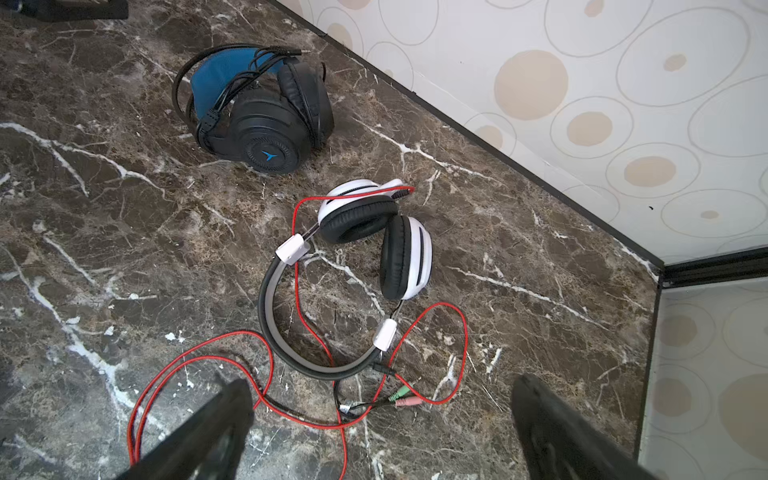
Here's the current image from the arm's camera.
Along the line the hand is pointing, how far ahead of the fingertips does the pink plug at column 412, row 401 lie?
15 centimetres

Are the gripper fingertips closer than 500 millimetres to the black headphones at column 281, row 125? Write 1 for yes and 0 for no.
1

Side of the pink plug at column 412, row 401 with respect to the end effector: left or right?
right

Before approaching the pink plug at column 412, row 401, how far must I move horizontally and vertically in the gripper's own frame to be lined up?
4 centimetres right / 24 centimetres down

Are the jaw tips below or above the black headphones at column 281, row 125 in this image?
below

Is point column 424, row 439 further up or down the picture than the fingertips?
down

